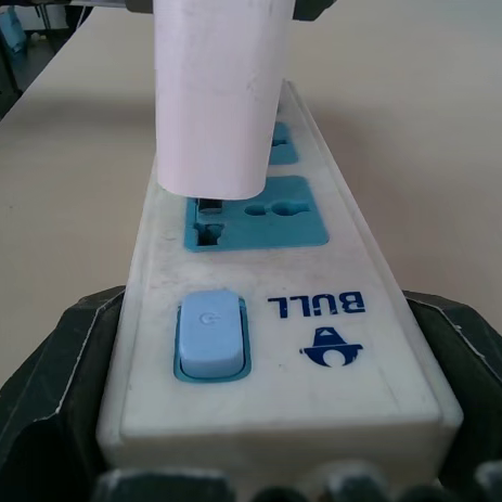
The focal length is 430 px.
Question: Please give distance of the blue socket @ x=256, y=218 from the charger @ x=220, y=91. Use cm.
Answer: 3.4 centimeters.

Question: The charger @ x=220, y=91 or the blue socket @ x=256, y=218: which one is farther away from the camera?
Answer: The blue socket.

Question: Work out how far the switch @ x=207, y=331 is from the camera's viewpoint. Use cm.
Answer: 7.2 centimeters.

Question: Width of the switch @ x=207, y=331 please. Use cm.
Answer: 1.1 centimeters.

